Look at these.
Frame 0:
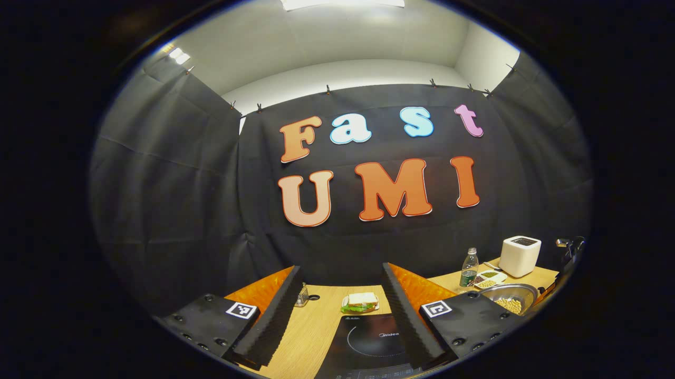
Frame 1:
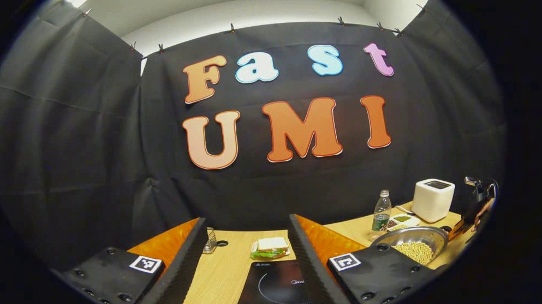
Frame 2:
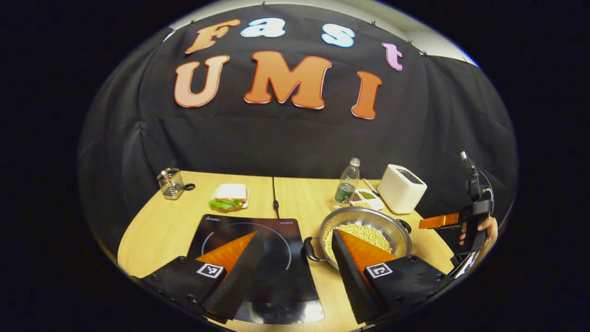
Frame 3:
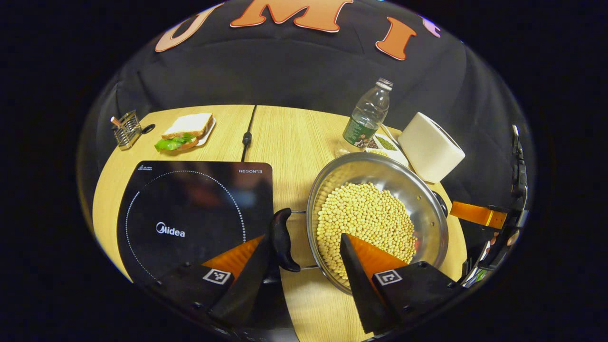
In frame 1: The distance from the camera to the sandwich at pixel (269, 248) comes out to 0.496 metres.
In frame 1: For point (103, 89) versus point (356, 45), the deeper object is point (356, 45).
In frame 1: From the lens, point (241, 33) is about 0.924 metres away.
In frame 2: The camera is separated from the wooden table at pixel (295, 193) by 0.584 metres.
